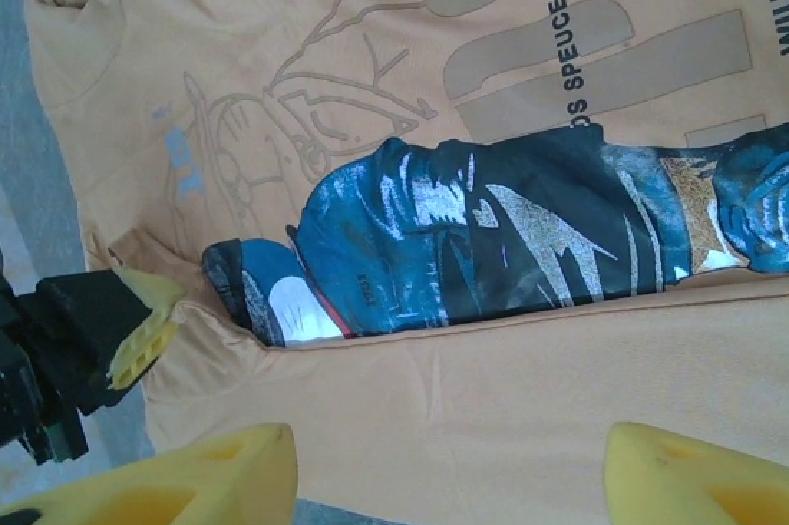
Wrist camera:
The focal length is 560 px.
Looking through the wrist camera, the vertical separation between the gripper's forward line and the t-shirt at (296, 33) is 45 mm up.
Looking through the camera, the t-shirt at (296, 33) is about 255 mm away.
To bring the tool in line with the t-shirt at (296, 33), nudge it left.
